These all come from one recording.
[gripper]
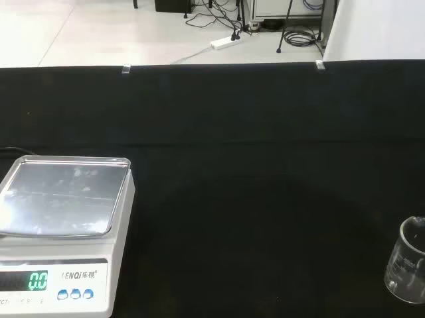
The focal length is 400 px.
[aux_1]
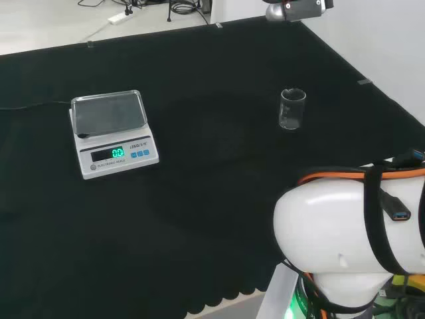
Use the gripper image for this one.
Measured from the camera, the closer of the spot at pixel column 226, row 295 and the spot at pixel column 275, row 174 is the spot at pixel column 226, row 295.
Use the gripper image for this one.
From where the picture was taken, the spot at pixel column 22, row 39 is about 113.5 in away.
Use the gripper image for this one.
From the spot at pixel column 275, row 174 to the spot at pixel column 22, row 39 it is 107.7 in.
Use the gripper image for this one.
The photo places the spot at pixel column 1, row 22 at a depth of 122.3 in.
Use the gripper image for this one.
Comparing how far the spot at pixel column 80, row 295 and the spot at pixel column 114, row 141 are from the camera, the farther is the spot at pixel column 114, row 141.
